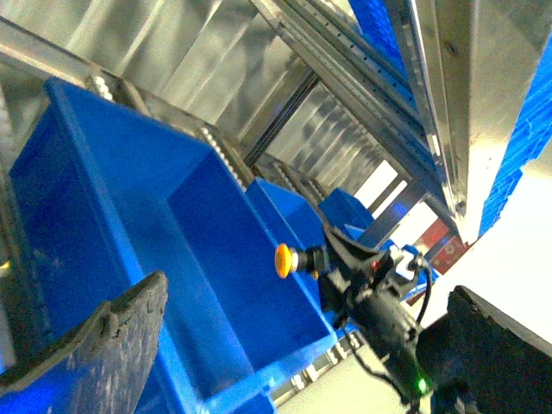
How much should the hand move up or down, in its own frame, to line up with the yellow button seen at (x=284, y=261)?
down by 176 millimetres
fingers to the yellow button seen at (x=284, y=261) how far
293 millimetres
